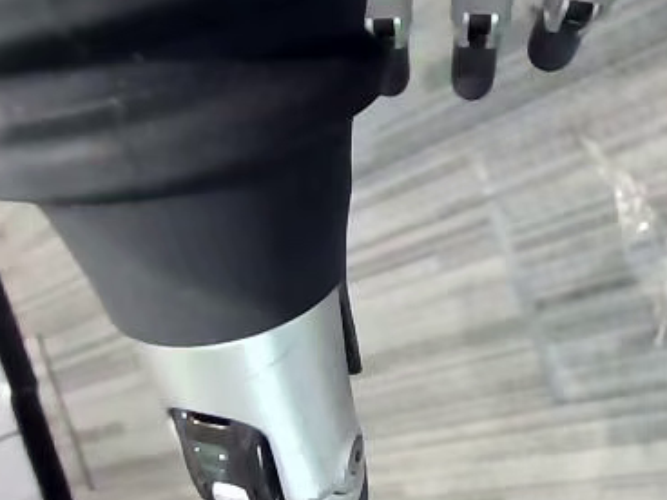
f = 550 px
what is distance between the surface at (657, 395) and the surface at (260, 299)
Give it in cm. 60
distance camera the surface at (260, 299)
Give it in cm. 7
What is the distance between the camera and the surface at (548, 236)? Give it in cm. 57
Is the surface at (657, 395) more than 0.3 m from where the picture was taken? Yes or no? yes
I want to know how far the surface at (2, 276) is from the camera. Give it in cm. 112
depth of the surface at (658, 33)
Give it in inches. 19
